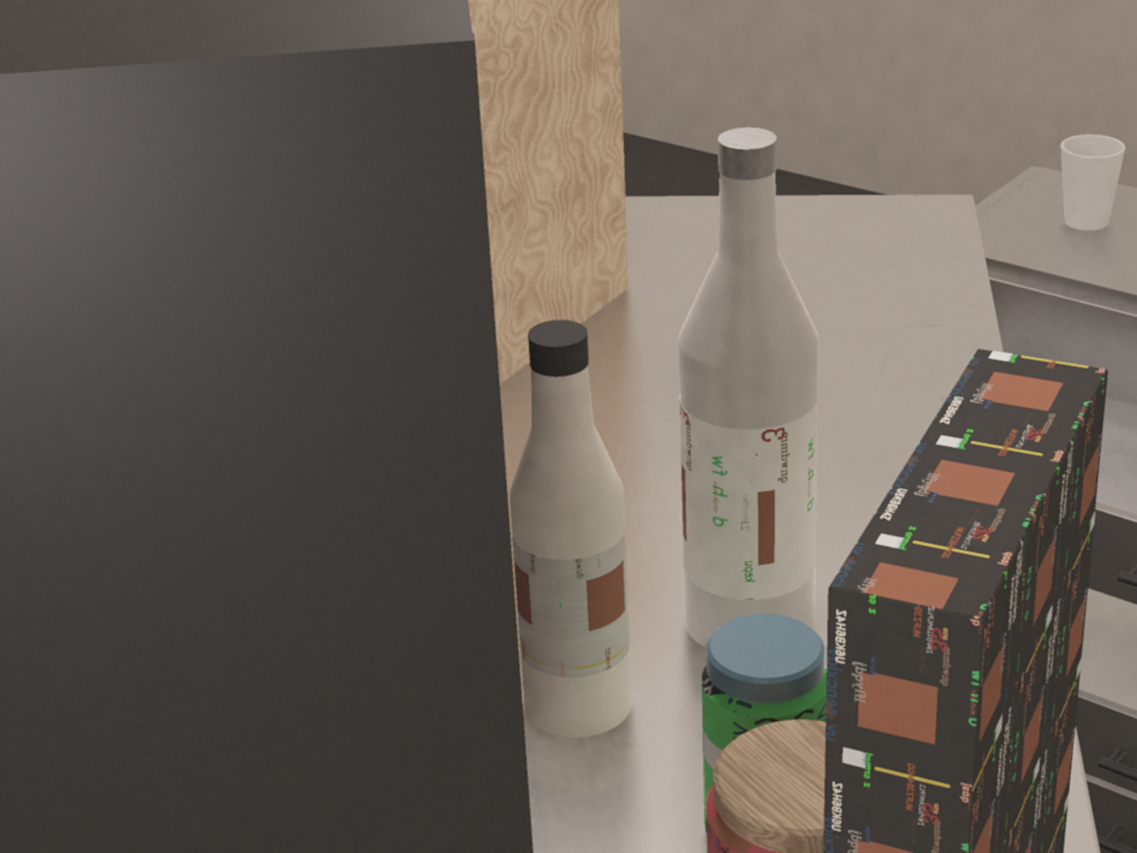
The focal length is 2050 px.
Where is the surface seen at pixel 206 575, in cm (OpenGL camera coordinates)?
(-12.7, -5.2, -72.0)

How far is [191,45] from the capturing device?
644mm

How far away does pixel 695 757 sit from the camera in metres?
1.096

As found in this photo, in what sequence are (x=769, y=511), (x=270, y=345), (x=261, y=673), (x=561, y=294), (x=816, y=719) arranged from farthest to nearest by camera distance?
(x=561, y=294)
(x=769, y=511)
(x=816, y=719)
(x=261, y=673)
(x=270, y=345)

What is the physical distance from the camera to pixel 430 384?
0.691m

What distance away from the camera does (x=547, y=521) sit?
1.051 m

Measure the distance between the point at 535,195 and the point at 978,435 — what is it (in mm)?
698

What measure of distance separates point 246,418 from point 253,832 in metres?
0.179

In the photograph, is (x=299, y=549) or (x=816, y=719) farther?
(x=816, y=719)

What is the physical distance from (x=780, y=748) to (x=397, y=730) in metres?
0.243

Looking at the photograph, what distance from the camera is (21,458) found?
692 mm

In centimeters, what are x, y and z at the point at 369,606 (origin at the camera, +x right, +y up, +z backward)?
(-7.1, -6.4, -73.2)

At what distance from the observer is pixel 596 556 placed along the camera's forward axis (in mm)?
1063

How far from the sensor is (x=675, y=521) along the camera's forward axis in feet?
4.277

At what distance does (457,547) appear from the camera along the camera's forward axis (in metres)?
0.723

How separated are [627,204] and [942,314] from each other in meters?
0.329

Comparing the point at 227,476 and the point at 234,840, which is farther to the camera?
the point at 234,840
